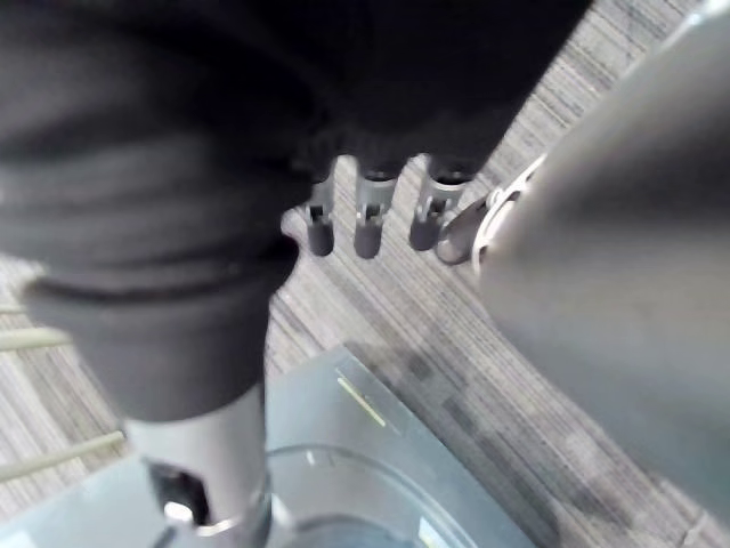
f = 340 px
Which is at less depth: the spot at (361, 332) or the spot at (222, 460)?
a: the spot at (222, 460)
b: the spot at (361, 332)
a
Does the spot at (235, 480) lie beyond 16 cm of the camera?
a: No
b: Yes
a
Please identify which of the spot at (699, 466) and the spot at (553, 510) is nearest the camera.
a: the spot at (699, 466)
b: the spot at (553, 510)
a
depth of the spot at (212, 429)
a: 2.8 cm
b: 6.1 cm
b
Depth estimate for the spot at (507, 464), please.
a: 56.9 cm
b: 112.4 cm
a
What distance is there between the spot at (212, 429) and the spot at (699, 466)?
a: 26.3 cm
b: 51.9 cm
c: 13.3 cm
c
